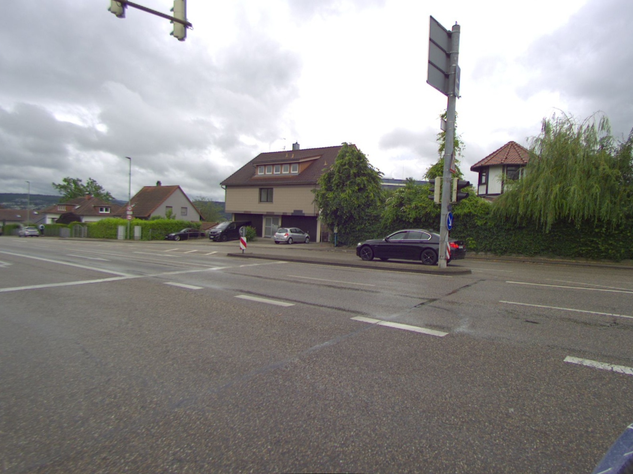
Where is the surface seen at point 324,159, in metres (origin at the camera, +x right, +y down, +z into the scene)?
(0.85, -7.68, 40.42)

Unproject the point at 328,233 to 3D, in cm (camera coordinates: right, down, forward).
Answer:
(122, -36, 3767)

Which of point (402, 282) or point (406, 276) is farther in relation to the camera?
point (406, 276)

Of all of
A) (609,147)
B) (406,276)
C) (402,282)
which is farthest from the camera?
(609,147)

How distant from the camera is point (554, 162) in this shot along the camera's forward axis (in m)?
20.1

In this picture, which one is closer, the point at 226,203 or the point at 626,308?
the point at 626,308

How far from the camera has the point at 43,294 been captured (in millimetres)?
8510

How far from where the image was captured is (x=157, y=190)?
2178 inches

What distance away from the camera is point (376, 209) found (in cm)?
2859

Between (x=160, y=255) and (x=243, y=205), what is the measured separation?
24.9 meters

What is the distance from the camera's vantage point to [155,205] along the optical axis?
51.8m

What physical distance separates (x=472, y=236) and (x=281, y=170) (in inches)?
900

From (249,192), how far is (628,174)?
33297 mm

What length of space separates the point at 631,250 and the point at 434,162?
11.5 m

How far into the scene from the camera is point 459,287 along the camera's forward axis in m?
9.11

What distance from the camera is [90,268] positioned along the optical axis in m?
13.3

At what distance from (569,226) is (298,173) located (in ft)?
82.3

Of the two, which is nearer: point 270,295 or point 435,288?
point 270,295

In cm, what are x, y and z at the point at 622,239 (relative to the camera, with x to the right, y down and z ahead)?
(1507, 14, 1904)

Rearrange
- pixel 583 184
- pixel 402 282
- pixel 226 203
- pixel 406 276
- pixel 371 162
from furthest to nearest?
pixel 226 203
pixel 371 162
pixel 583 184
pixel 406 276
pixel 402 282

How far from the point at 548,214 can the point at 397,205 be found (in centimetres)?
928

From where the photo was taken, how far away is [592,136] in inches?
772

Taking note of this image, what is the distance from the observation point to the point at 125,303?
7.45m
